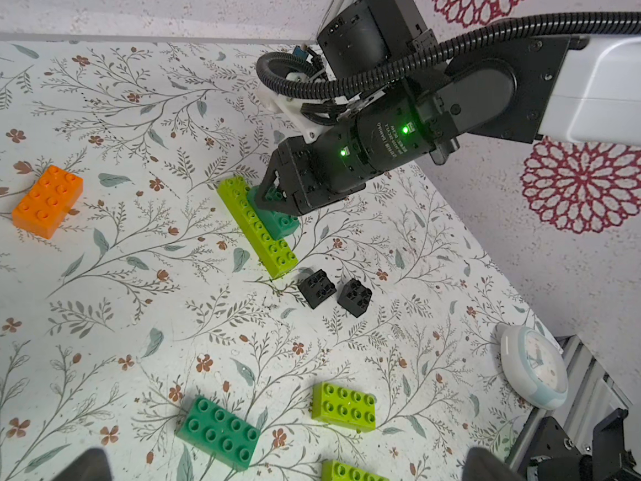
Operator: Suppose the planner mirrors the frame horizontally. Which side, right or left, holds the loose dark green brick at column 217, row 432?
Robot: Right.
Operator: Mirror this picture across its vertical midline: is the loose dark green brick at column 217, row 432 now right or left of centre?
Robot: Right.
